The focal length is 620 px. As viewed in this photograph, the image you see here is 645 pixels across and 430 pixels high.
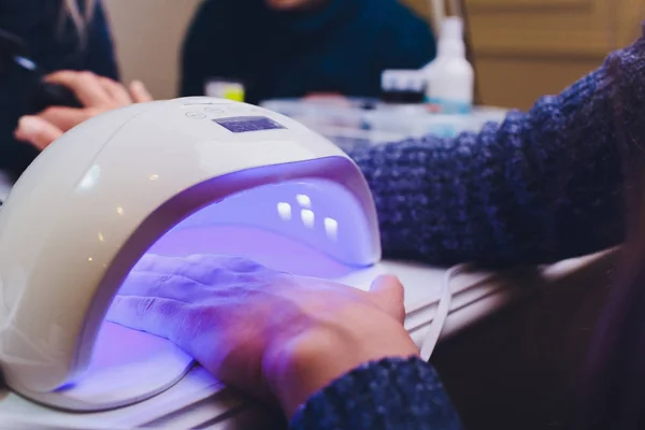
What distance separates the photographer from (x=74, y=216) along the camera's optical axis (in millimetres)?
285

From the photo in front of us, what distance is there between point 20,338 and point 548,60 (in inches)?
44.3

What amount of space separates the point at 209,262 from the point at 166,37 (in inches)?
46.3

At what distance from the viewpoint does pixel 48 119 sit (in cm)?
60

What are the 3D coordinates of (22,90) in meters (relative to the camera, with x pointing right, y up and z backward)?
(-0.36, 0.15, -0.73)

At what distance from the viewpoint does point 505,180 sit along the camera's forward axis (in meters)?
0.44

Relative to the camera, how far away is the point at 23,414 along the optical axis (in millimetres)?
285

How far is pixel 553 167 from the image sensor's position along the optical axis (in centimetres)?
42

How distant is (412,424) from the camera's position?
276mm

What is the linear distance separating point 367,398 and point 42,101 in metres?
0.52

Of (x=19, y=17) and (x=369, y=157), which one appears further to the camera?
(x=19, y=17)

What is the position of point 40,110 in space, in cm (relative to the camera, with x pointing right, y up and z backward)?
(-30, 11, -64)

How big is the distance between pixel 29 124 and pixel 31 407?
0.32 m

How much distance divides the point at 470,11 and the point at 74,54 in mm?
782

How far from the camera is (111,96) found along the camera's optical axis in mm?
659

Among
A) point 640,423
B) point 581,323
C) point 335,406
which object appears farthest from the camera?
point 581,323

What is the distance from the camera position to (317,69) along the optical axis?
1.19 m

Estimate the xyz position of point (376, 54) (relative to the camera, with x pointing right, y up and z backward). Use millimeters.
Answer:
(106, 315, -1205)

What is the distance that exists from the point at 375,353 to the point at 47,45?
2.63 ft

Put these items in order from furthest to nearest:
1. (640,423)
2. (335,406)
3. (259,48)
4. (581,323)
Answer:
(259,48), (581,323), (640,423), (335,406)

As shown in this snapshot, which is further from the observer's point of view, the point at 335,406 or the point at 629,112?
the point at 629,112

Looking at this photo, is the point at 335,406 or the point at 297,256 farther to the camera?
the point at 297,256

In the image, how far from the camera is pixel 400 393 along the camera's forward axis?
282 millimetres
